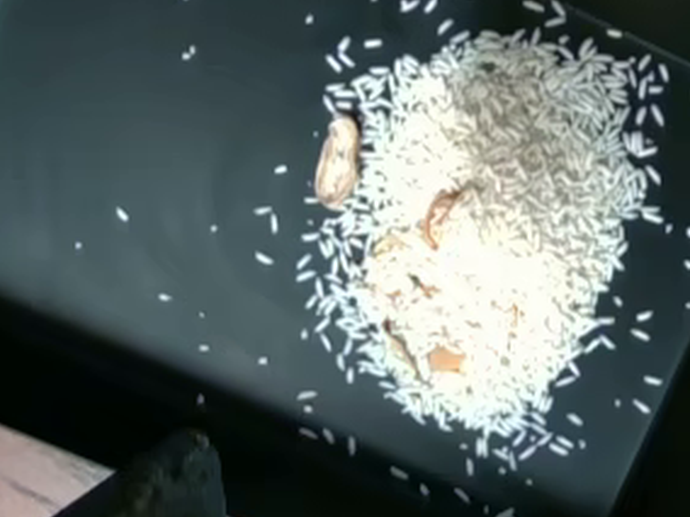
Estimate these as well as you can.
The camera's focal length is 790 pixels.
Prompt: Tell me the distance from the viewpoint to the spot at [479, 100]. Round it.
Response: ~24 centimeters

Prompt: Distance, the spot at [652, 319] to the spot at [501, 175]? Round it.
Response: ~7 centimeters

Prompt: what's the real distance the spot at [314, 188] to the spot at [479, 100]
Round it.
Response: ~6 centimeters

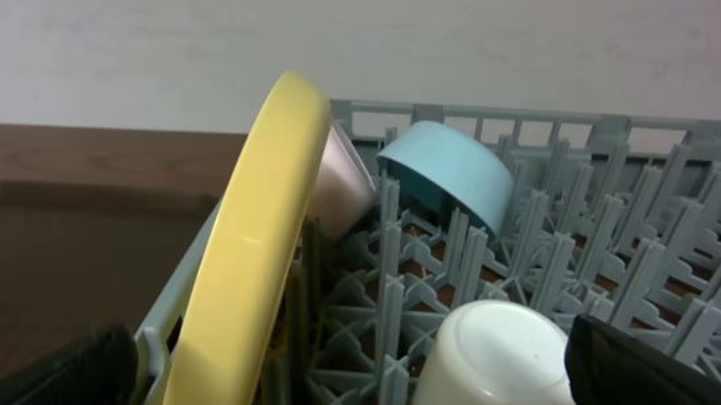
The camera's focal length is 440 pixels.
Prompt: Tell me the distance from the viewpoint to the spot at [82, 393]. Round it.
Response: ~8 centimeters

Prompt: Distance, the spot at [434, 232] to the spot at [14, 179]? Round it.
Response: ~48 centimeters

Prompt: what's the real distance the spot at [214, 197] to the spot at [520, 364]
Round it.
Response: ~36 centimeters

